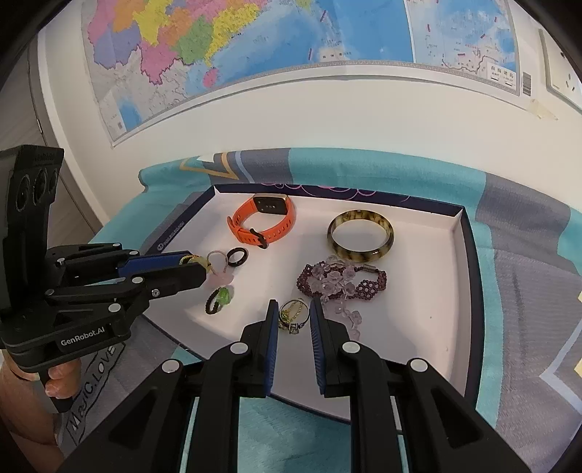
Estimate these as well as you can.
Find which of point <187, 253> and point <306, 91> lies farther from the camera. point <306, 91>
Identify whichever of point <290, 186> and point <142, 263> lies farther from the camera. point <290, 186>
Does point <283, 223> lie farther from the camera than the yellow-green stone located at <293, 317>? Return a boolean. true
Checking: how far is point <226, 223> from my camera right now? approximately 10.0 inches
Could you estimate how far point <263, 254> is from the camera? approximately 8.2 inches
